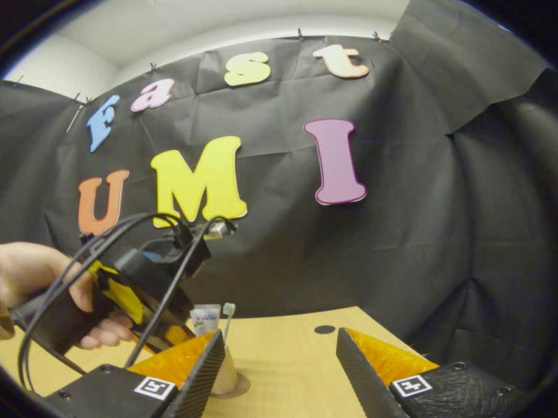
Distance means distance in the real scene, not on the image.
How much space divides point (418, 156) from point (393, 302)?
1.756ft

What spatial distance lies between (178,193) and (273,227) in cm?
36.2

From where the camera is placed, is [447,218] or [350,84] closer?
[447,218]

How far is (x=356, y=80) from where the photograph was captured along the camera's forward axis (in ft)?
2.36

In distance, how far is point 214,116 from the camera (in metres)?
0.79

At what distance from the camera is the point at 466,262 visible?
1.632 feet

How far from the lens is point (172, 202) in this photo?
2.377ft

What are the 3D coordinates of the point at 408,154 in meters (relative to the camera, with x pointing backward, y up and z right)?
(-0.627, 0.211, 0.417)

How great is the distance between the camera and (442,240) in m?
0.55

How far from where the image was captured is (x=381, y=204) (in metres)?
0.63

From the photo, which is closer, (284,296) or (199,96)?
(284,296)

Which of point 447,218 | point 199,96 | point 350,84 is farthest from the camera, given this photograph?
point 199,96

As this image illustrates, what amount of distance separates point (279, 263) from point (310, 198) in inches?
9.38

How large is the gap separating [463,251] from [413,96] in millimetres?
660

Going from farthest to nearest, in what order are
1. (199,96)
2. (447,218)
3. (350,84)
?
(199,96), (350,84), (447,218)

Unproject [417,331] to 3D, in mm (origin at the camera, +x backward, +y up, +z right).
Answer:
(-525, -437, 454)

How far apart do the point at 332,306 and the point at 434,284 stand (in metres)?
0.34

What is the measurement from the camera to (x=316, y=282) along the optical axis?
0.64 m

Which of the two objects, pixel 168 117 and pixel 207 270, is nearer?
pixel 207 270

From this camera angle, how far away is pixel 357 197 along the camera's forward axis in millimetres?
634

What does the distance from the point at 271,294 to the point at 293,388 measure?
0.40 meters

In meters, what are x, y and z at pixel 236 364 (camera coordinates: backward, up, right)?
(-0.343, -0.348, -0.087)

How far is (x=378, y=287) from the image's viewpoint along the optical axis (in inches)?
23.58
